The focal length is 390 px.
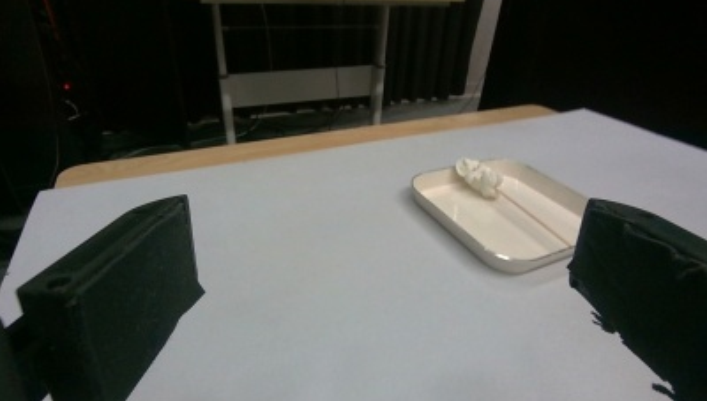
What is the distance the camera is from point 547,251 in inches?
12.97

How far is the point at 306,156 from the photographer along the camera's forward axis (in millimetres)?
468

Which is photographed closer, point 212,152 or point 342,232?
point 342,232

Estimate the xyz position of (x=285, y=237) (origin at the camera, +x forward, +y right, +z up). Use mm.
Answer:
(331, -59, -32)

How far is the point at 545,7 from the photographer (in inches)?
46.49

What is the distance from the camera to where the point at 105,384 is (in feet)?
0.197

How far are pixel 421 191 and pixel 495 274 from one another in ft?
0.416

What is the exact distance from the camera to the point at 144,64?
1.536 metres

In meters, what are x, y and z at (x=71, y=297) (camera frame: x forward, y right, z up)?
(0.054, -0.040, -0.014)

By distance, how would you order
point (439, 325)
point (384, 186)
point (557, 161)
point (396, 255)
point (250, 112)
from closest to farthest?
point (439, 325) → point (396, 255) → point (384, 186) → point (557, 161) → point (250, 112)

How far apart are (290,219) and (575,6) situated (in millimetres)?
1145

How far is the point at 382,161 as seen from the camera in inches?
18.31

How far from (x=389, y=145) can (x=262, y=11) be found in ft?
5.161

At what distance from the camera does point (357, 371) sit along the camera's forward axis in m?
0.226

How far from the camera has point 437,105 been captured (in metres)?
2.579

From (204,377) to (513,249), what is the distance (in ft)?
0.839

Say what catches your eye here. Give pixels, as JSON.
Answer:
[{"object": "tray", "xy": [467, 218]}]

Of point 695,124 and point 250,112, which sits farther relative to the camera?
point 250,112
